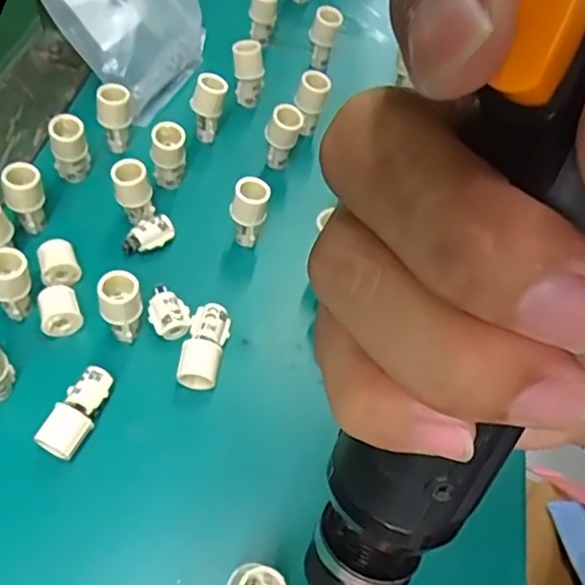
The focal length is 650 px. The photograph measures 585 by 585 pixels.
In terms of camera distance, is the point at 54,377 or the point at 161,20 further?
the point at 161,20

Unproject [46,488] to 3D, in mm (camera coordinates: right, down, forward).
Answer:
(-115, 92, 301)

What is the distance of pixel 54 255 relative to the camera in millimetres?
340

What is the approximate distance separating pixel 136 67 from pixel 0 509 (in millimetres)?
277

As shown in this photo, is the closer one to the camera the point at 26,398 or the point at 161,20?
the point at 26,398

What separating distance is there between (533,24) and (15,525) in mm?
294

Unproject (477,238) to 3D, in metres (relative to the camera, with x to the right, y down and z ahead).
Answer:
(0.026, -0.008, 0.090)

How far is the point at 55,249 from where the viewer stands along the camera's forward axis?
1.122 feet

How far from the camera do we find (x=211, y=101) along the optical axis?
39.5 cm

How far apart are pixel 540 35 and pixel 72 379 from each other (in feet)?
0.96

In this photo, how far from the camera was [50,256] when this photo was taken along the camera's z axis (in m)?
0.34

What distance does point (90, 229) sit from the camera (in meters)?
0.40

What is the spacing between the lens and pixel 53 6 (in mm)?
390

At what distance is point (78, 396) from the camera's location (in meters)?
0.30

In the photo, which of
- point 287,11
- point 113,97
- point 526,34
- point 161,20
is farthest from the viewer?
point 287,11

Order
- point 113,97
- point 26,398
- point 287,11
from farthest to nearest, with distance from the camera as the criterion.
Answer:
point 287,11 → point 113,97 → point 26,398

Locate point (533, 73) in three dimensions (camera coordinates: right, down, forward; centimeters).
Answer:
(3.1, -2.8, 8.2)

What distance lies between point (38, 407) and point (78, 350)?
3.4cm

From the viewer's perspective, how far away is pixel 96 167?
1.323 ft

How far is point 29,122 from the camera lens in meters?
0.41

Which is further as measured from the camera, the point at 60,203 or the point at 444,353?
the point at 60,203

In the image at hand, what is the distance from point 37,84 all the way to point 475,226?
420mm

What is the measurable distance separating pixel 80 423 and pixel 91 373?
0.03 metres
